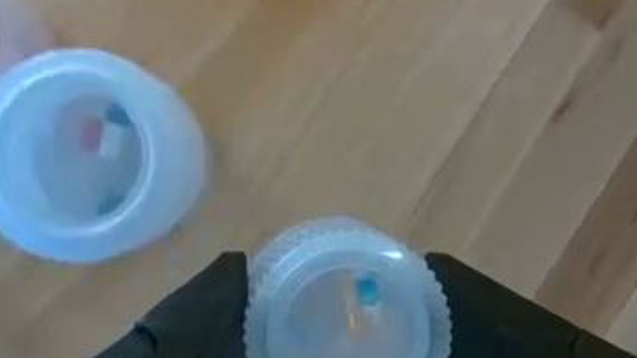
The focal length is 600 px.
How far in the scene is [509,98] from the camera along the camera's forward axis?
0.31 metres

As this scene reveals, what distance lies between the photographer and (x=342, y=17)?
0.499ft

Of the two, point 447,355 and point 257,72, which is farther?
point 257,72

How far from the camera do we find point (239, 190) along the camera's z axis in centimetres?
15.0

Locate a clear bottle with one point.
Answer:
(347, 329)

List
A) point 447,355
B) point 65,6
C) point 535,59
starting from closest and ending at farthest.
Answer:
1. point 447,355
2. point 65,6
3. point 535,59

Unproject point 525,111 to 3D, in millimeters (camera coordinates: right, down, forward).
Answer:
(107, -35, 312)

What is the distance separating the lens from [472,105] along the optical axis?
15.9 cm

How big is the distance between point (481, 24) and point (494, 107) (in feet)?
0.52

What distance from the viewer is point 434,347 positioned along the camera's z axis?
93 mm

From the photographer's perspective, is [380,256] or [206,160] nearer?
[380,256]

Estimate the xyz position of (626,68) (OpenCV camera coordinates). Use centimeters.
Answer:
(16.1, -5.7, 31.6)

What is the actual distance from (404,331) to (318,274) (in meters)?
0.02

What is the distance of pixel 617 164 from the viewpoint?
12.50 inches

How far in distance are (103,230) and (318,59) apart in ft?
0.26

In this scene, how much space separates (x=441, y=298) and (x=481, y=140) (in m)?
0.23

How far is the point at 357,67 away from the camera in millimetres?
153

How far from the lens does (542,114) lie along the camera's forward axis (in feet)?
1.03
